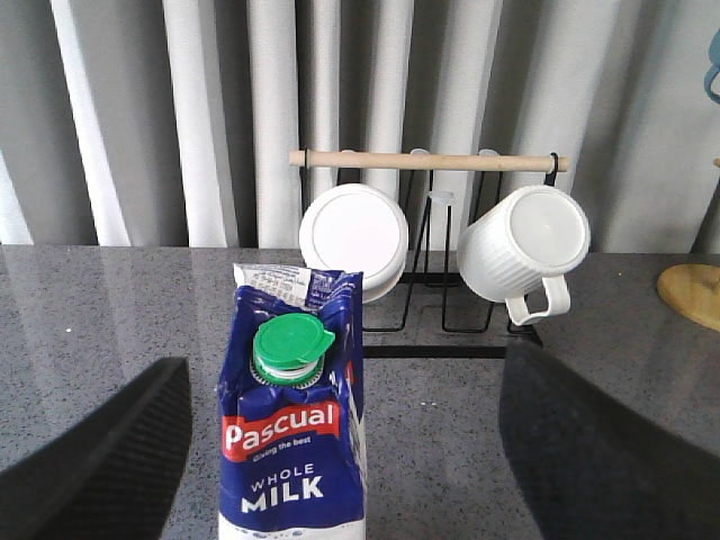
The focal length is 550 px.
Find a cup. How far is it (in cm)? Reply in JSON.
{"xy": [521, 248], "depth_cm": 42.4}
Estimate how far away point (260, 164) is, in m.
0.620
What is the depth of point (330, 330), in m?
0.245
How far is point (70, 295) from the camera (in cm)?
57.4
